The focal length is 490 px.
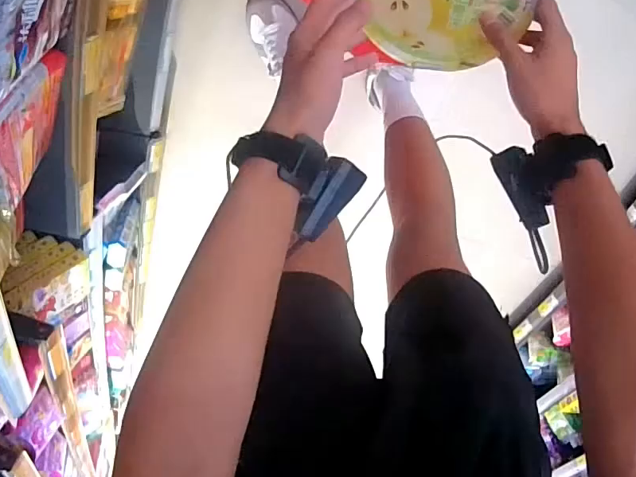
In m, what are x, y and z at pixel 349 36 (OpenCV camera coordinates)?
(0.023, -0.149, 0.339)

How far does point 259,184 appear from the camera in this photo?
0.317 m

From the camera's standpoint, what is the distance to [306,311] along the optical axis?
668 mm

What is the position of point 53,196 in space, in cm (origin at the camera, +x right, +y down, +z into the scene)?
(-40.3, -7.5, 67.4)

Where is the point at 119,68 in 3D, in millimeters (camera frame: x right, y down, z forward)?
(-361, -325, 819)

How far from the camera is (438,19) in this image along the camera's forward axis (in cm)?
39.9

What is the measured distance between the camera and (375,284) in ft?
2.413

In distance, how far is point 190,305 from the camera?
0.938 ft

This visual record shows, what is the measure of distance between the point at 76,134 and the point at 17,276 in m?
0.295

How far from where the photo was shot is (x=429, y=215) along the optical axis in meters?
0.747

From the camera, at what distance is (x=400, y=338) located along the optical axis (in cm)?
59.9

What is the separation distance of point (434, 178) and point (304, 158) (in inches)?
19.88

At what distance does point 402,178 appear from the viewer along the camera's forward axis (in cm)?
81.5

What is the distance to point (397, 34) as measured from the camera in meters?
0.412
